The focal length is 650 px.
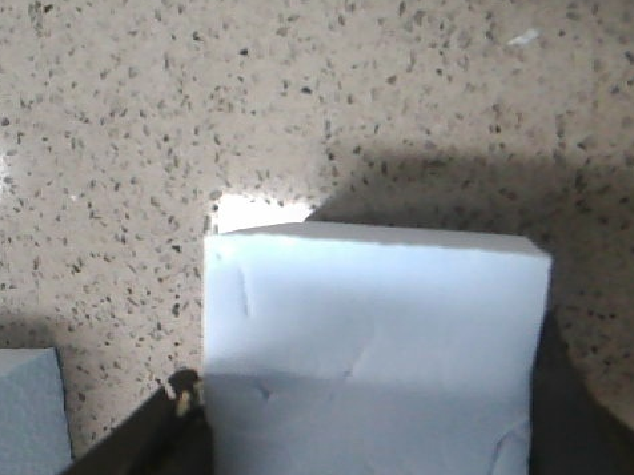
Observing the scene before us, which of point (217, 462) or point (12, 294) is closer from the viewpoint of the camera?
point (217, 462)

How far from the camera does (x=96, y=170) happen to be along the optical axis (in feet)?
0.62

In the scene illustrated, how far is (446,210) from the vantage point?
16.2cm

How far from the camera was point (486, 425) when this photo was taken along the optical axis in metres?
0.11

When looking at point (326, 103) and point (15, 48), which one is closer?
point (326, 103)

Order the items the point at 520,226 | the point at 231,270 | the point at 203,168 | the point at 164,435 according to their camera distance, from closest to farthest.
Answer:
the point at 164,435, the point at 231,270, the point at 520,226, the point at 203,168

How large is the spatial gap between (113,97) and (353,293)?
106mm

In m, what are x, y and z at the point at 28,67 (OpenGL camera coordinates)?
(-0.081, 0.048, -0.190)

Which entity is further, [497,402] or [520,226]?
[520,226]

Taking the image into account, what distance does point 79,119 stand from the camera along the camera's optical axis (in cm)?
18.8

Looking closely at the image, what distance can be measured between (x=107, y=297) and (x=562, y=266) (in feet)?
0.42

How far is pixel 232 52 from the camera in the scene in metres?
0.17

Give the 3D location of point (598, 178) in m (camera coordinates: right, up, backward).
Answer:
(0.066, 0.014, -0.151)

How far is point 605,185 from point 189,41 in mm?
111

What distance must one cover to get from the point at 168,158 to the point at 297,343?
0.286 ft

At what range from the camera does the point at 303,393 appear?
0.375ft

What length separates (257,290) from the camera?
0.379ft

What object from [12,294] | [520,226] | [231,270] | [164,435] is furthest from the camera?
[12,294]

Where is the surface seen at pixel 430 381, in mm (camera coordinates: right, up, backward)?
(19, -24, -110)

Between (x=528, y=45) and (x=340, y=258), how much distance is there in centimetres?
7.6

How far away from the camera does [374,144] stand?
0.540ft

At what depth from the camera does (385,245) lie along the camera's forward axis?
0.364 feet

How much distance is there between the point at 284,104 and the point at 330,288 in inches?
2.85
